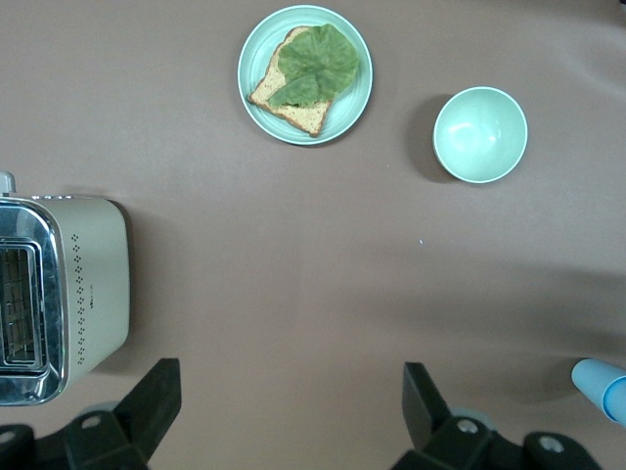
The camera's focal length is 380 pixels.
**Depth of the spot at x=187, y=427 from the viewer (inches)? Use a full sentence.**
From the lens, the spot at x=187, y=427 is about 25.6 inches away.

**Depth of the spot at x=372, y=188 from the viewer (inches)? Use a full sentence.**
From the lens, the spot at x=372, y=188 is about 23.9 inches away.

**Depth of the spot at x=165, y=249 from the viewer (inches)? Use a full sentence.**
From the lens, the spot at x=165, y=249 is about 24.3 inches away.

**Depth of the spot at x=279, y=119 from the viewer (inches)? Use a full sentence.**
From the lens, the spot at x=279, y=119 is about 23.1 inches away.

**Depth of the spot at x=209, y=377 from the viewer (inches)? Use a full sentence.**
From the lens, the spot at x=209, y=377 is about 25.2 inches away.

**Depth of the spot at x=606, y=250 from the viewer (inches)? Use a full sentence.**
From the lens, the spot at x=606, y=250 is about 24.4 inches away.

